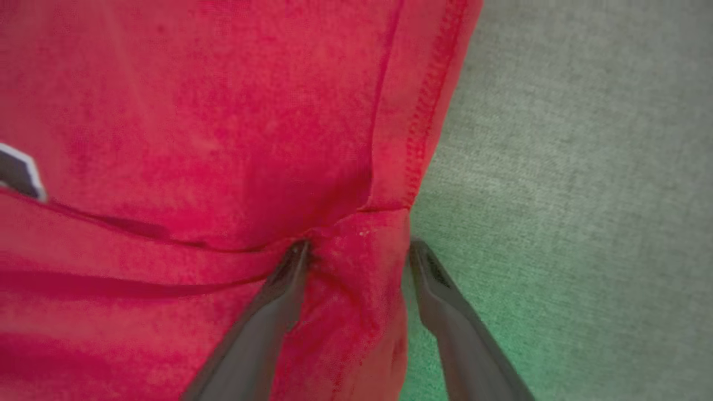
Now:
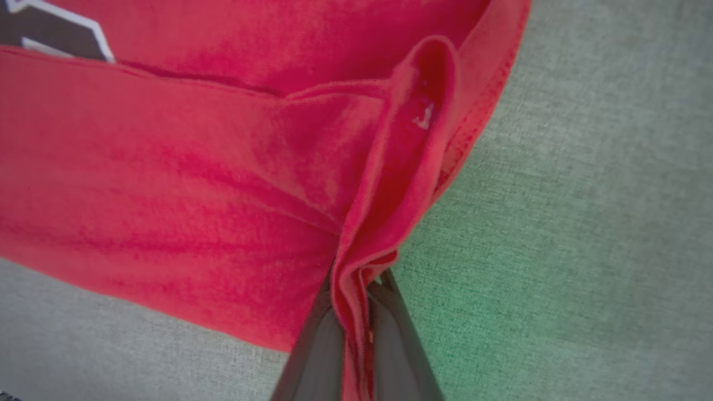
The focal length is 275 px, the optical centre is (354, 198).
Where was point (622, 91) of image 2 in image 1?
[514, 252]
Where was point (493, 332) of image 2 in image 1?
out of view
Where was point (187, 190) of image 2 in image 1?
[111, 317]
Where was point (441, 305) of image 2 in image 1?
out of view
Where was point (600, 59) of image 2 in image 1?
[493, 224]
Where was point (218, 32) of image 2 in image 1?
[145, 180]
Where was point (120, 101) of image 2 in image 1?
[55, 232]
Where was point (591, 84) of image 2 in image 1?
[484, 246]
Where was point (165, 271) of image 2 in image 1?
[90, 386]
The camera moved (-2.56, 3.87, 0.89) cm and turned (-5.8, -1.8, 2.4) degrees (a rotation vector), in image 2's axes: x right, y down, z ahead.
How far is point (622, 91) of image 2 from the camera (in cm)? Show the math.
Same point in image 1: (514, 252)
Lens distortion: too large to triangulate
Depth by eye ≈ 7.8 cm
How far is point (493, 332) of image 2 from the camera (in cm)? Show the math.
Same point in image 1: out of view, so can't triangulate
Depth by eye ≈ 9.7 cm
